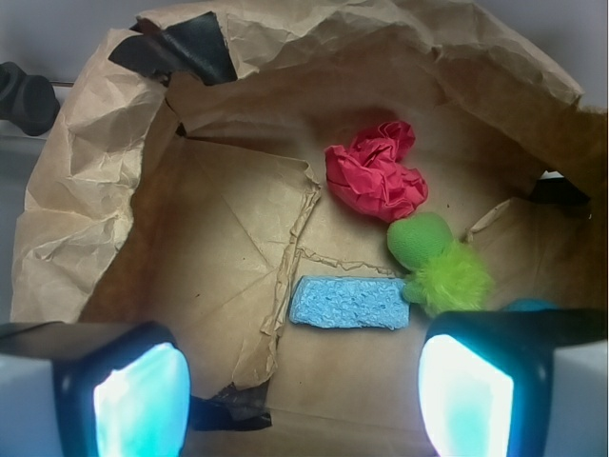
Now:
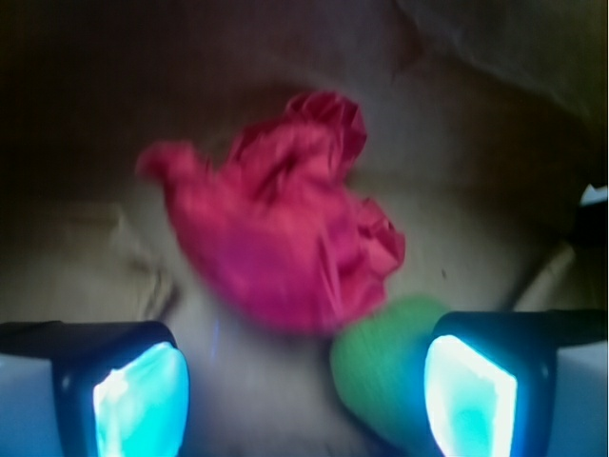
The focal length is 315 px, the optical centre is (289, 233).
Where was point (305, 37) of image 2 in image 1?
[393, 87]
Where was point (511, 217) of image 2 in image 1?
[494, 181]
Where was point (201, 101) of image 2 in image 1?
[340, 111]
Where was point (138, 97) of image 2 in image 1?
[312, 108]
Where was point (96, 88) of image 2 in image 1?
[295, 104]
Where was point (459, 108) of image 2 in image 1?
[468, 123]
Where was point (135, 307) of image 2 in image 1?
[304, 201]
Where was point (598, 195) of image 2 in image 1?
[549, 175]
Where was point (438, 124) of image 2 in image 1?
[456, 129]
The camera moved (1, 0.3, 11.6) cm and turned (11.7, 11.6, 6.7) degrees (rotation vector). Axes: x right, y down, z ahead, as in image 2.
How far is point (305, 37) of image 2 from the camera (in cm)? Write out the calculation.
Same point in image 1: (393, 87)
Lens distortion: small
Corrected for the turn = (393, 87) rotated by (-11.7, -11.6, -6.7) degrees = (309, 157)
Shift in y = 157 - 37 = 120 px
Pixels from centre = 157 - 233 = -76 px
Depth = (focal length × move down - pixels from centre × move ahead) / shift = (315 × 0.3 - (-76) × 11.6) / 120 = (94.5 - (-881.6)) / 120 = 976.1 / 120 = 8.1 cm
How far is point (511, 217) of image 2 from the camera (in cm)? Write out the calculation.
Same point in image 1: (494, 181)
Lens distortion: too large to triangulate
Estimated depth ≈ 10.7 cm
